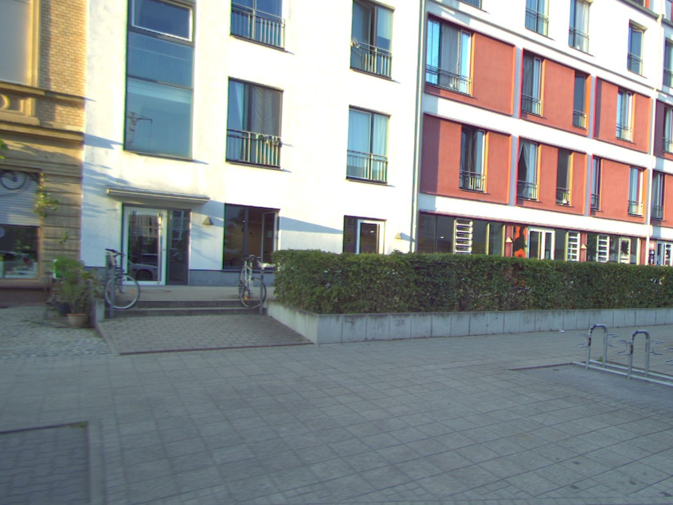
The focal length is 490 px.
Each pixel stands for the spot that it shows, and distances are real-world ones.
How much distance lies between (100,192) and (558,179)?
68.8 feet

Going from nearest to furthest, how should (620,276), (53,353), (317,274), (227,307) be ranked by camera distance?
(53,353), (317,274), (227,307), (620,276)

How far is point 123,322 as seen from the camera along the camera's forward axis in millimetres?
9346

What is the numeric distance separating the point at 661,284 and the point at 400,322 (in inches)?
370

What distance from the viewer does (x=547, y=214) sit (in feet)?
68.6

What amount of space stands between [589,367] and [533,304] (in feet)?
14.4

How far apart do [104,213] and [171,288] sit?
2.76 meters

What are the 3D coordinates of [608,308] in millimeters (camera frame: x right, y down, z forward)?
(7226, 1423, 12253)

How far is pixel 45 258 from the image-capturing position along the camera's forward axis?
13.1 meters

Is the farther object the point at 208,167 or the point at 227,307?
the point at 208,167

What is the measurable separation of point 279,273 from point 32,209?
6.79 meters

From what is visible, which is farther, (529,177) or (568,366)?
(529,177)

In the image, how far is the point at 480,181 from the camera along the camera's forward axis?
760 inches

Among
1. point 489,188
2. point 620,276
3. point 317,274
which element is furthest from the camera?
point 489,188

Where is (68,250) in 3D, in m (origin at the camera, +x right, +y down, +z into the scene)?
(-6.69, -0.04, 13.28)

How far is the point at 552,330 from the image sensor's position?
1092 cm

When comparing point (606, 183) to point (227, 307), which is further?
point (606, 183)

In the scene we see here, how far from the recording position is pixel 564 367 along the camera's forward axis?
281 inches

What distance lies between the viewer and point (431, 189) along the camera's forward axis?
18.1 metres

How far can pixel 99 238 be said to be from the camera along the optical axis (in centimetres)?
1348

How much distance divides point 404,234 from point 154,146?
8.37 meters

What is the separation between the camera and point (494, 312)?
10498 mm

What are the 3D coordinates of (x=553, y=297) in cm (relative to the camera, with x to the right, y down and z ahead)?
(537, 107, 1157)
